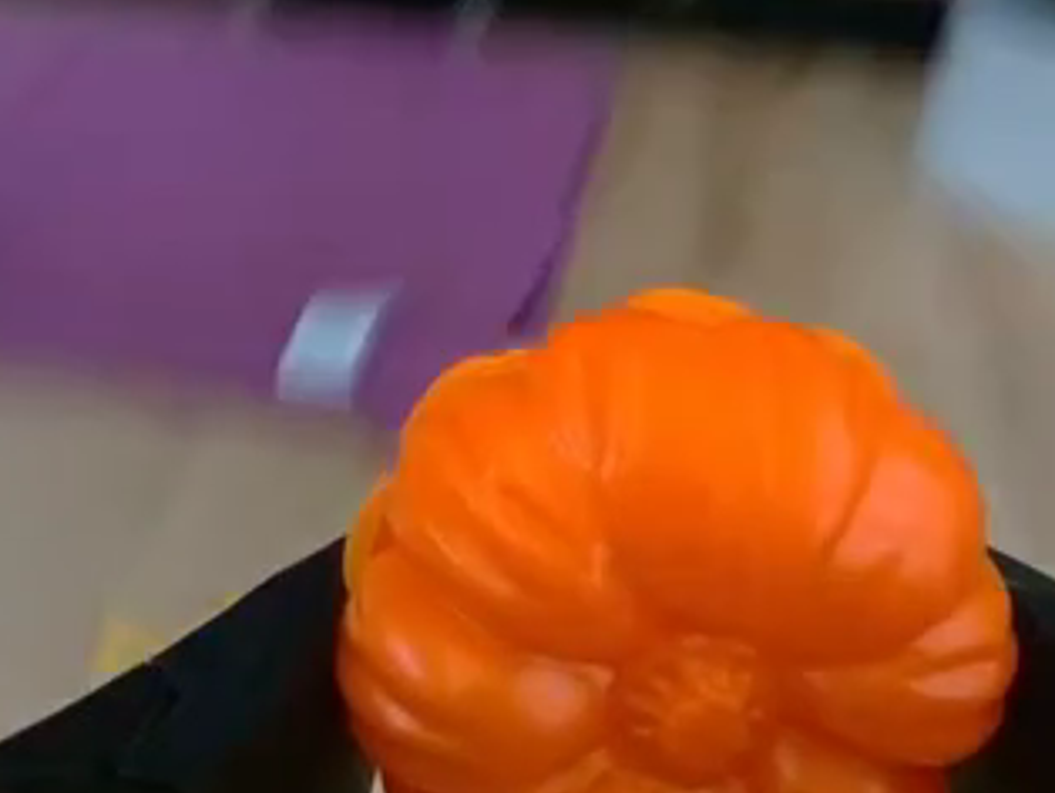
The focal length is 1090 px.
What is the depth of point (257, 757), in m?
0.07
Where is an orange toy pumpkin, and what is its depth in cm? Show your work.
Location: (677, 656)
Edges: (385, 481), (944, 761)
Apparent span = √((944 - 385)² + (761 - 481)²) = 625 px
Real span ≈ 4.6 cm
Distance from the camera = focal length · real span / apparent span = 1090 · 4.6 / 625 = 8.0 cm
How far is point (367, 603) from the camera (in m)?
0.08
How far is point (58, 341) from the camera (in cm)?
34.1
